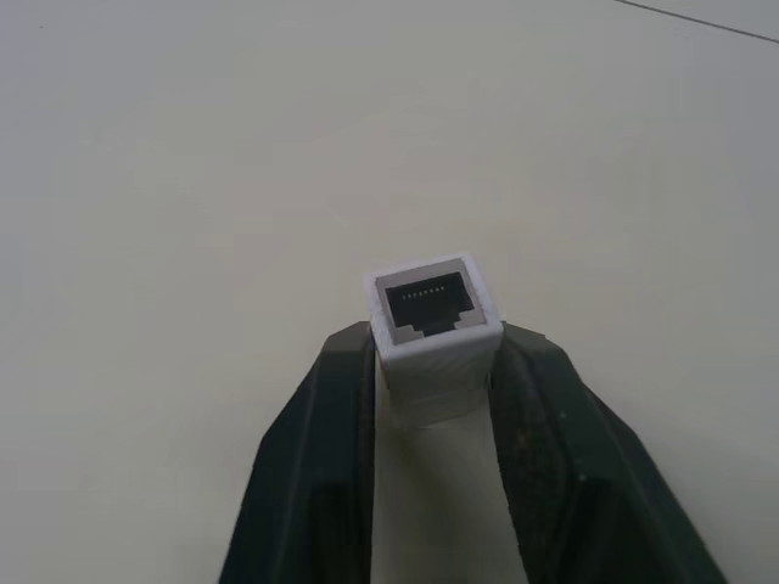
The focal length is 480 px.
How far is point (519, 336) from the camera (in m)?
0.084
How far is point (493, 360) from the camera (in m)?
0.087
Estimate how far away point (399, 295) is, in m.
0.085
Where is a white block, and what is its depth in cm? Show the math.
Location: (436, 325)
Opposite edges: (379, 354), (500, 323)
Span in the image = √((500 − 379)² + (354 − 323)²) = 125 px
Actual span ≈ 2.1 cm
Distance = focal length × actual span ÷ span in the image = 480 × 2.1 ÷ 125 = 8.1 cm
